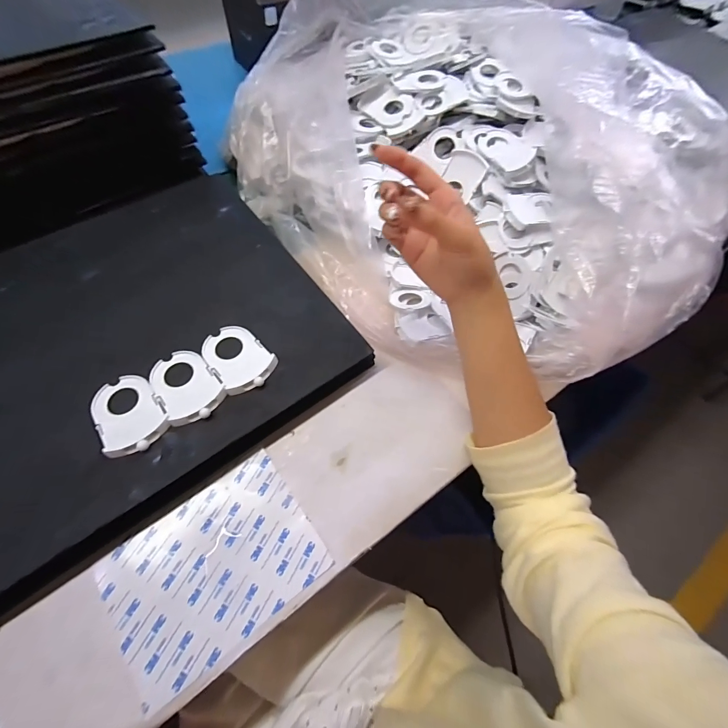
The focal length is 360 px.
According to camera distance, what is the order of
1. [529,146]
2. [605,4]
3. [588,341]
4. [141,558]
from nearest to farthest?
[141,558]
[588,341]
[529,146]
[605,4]

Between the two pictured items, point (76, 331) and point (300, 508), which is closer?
point (300, 508)

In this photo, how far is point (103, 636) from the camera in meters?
0.30

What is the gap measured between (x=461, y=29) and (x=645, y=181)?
39.9 centimetres

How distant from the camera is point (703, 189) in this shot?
1.409ft

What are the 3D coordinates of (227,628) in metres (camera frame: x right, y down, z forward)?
(-0.117, 0.226, 0.309)

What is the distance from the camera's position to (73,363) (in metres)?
0.39

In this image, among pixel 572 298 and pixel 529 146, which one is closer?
pixel 572 298

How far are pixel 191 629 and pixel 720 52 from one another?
1.24 metres

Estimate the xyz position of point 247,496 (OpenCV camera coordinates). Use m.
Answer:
(-0.116, 0.132, 0.359)

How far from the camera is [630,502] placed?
119.6cm

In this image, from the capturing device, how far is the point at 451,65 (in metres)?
0.54

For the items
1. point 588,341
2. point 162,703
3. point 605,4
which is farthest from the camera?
point 605,4

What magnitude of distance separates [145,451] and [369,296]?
296 millimetres

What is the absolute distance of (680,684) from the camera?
0.18 meters

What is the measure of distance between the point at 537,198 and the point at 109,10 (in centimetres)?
53.3

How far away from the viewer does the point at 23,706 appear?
0.918 ft

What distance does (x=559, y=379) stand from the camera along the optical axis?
39.7cm

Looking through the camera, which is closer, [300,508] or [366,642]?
[300,508]

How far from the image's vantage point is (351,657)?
41.1 centimetres

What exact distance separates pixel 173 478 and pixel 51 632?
0.15 meters

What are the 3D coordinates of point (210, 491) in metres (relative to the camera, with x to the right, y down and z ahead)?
(-0.152, 0.127, 0.359)

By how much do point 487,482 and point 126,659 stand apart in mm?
355
